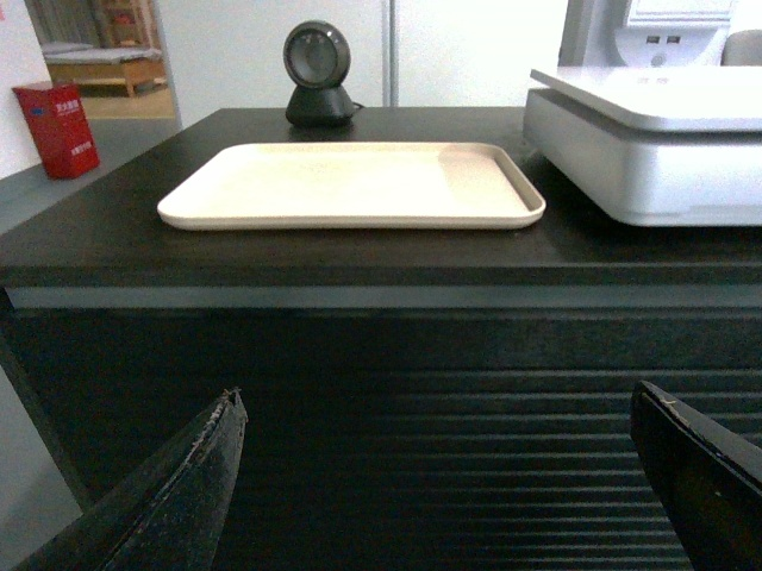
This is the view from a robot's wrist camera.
Q: Measure the sideways offset of the tray at column 356, row 184 from the jaws. Use cm.
A: Left 3.9 cm
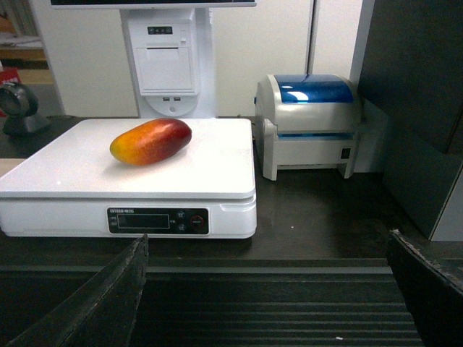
Q: Measure the sideways offset of the mango at column 150, row 140 from the jaws. Use cm.
A: Left 13.3 cm
